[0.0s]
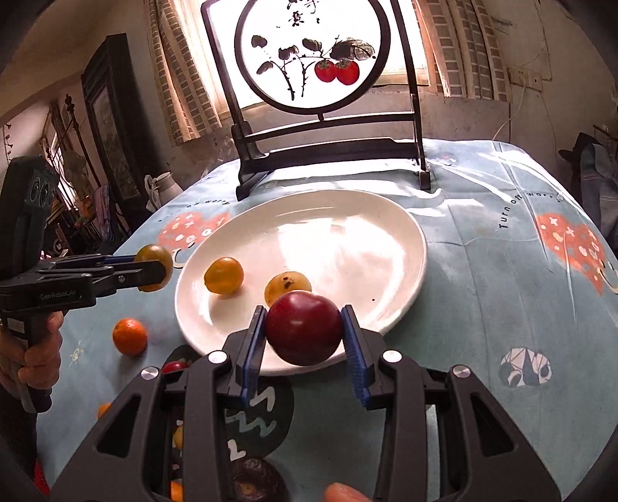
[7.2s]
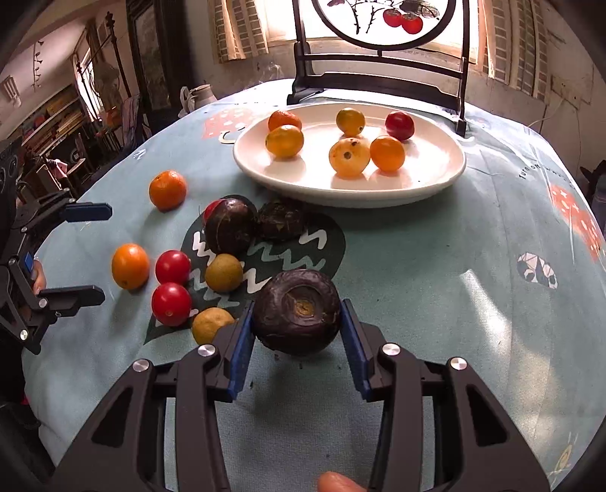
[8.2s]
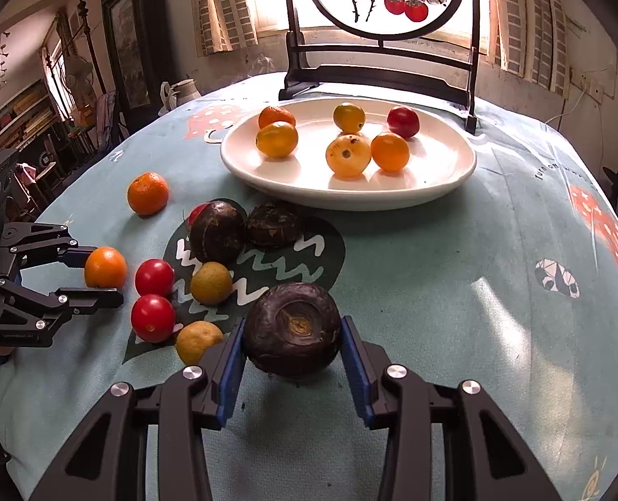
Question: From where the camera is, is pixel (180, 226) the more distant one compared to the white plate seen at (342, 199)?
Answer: yes

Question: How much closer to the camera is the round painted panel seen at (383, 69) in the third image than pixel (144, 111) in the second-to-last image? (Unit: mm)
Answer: 974 millimeters

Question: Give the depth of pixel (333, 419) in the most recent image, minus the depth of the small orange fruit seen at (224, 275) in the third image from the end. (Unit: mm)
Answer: -114 millimeters

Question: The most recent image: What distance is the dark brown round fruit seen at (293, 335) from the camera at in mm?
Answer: 101 millimeters

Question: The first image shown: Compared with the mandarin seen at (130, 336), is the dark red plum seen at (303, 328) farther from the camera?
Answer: no

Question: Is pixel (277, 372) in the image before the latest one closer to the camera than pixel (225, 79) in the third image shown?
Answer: yes

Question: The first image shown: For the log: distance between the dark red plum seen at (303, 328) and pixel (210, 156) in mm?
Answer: 1377 millimeters

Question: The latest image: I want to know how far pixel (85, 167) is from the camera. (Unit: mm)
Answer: 1311 millimeters

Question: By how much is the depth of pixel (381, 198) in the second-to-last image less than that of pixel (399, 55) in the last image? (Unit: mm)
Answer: 190 millimeters

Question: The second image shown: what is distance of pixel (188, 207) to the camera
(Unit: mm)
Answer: 230 millimeters

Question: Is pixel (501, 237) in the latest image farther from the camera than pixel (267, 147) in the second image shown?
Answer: no

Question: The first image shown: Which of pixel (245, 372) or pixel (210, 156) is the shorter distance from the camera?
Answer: pixel (245, 372)

